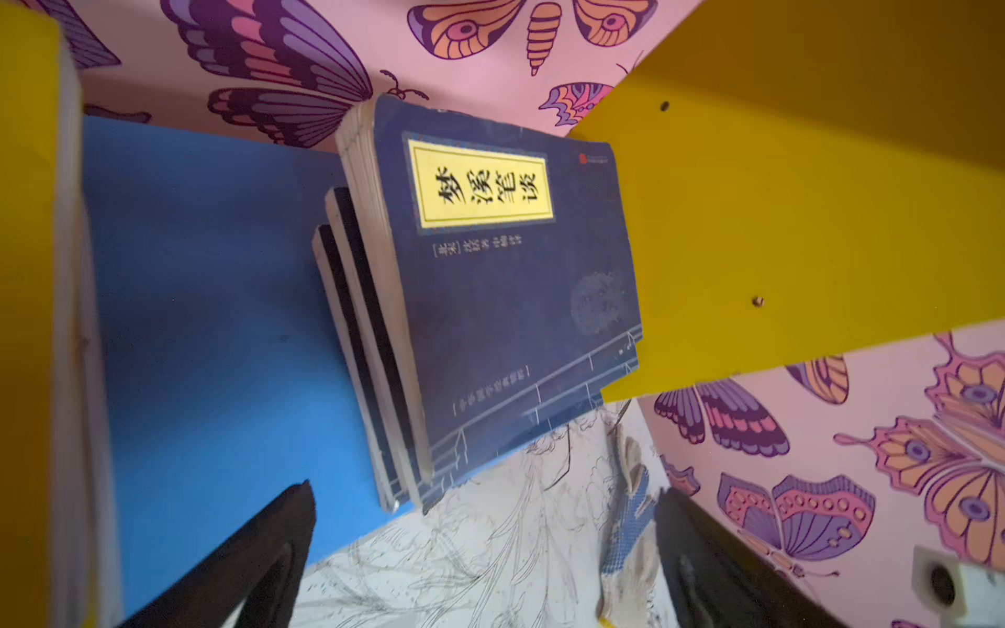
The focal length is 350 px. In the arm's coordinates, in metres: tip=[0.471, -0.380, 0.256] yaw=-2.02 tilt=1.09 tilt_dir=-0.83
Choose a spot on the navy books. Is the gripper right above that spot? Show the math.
Navy books: at (517, 304)
Going straight down, the gripper lands at: (356, 512)
Gap right in the image ≈ 0.040 m
Gap up in the image ≈ 0.081 m
Image right, in the arm's axes = (cos(yaw), sin(yaw)) = (cos(-2.02), sin(-2.02)) = (-0.434, -0.901)
Image up, in the arm's axes = (-sin(yaw), cos(yaw)) = (0.901, -0.434)
Move = gap right · image right + gap up · image up = 0.040 · (-0.434, -0.901) + 0.081 · (0.901, -0.434) = (0.056, -0.071) m
New position = tip + move = (0.471, -0.380) + (0.056, -0.071) = (0.527, -0.451) m
Distance to move = √(0.056² + (-0.071)²) = 0.090 m
Lined up (within 0.02 m)? 0.090 ≥ 0.02, so no
